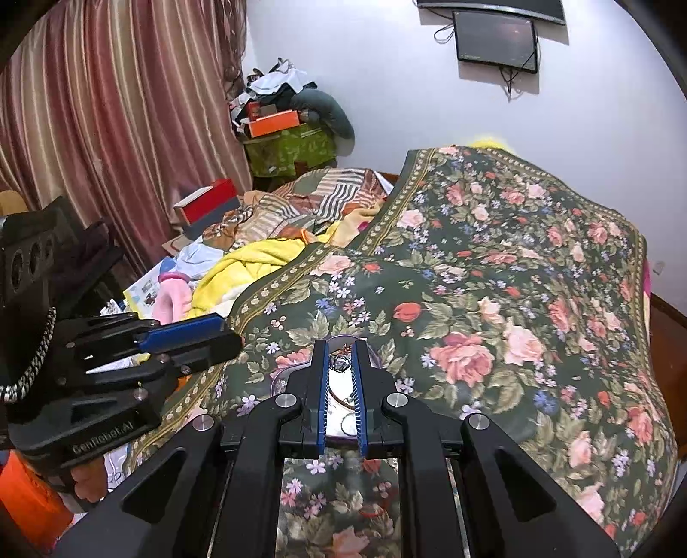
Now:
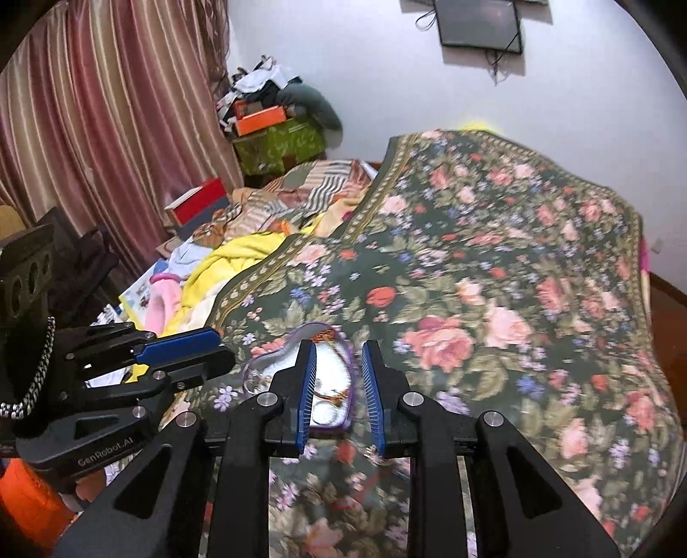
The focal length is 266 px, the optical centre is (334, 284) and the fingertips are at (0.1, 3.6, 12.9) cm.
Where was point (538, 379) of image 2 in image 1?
[551, 394]
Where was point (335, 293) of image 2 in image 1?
[360, 305]
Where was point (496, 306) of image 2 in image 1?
[513, 325]
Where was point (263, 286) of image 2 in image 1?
[286, 295]
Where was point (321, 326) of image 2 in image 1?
[348, 338]
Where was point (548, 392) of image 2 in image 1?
[560, 406]
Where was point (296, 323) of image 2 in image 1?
[321, 334]
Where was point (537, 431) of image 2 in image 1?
[549, 441]
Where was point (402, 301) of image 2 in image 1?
[428, 317]
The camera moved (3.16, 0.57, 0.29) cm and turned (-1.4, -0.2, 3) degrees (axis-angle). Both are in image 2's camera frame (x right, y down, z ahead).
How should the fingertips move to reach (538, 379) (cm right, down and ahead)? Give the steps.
In image 1: (551, 394)
Lens distortion: too large to triangulate
Depth: about 16.9 cm
Right of the camera: about 17.7 cm
Down from the camera: about 8.3 cm
From the fingertips = (right, down, depth) - fingertips = (17.7, 8.3, 16.9) - (0.1, 3.6, 12.9) = (17.6, 4.7, 4.0) cm
Would closing now pinch that exact spot? no
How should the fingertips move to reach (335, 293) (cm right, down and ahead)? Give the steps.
In image 1: (360, 305)
Lens distortion: small
Without the rotation = (360, 305) rotated by (1.4, 0.2, -3) degrees = (362, 297)
Shift in x = 362 - 335 = 27 px
Pixels from centre = 362 - 334 = 28 px
Depth = (focal length * move right - pixels from centre * move ahead) / shift = (266 * 3.16 - 28 * 0.29) / 27 = (840.56 - 8.12) / 27 = 832.44 / 27 = 30.8 cm
Right of the camera = (x - centre x) * depth / focal length = (335 - 334) * 30.8 / 266 = 0.1 cm
Down from the camera = (y - centre y) * depth / focal length = (293 - 284) * 30.8 / 266 = 1.0 cm
From the fingertips = (right, down, depth) - fingertips = (0.1, 1.0, 30.8) - (0.1, 3.6, 12.9) = (0.0, -2.6, 17.9) cm
Would closing now pinch that exact spot? no
